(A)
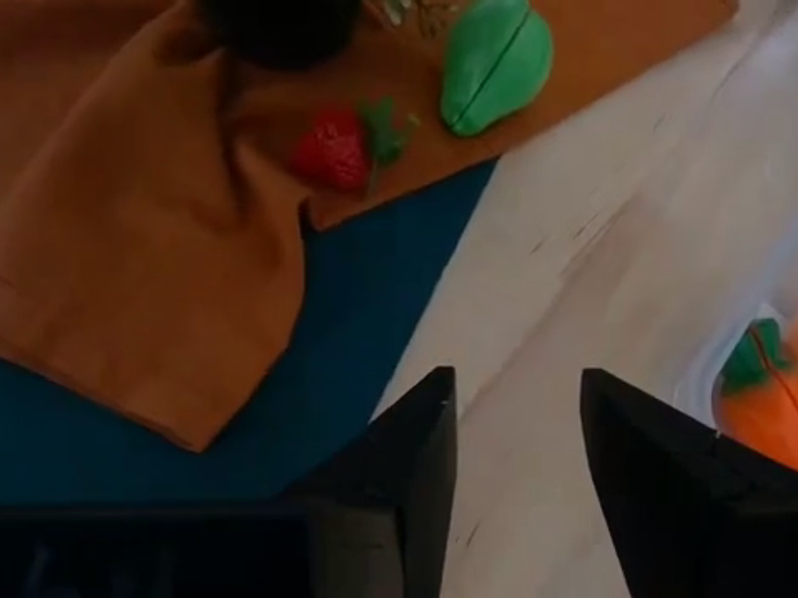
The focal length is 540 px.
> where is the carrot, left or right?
right
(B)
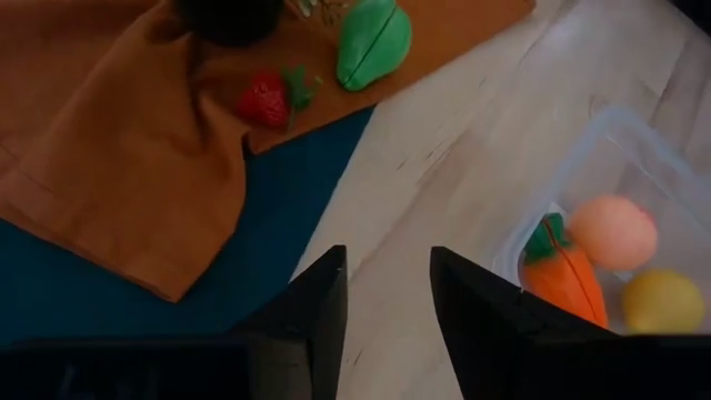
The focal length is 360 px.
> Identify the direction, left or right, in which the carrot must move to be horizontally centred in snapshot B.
left
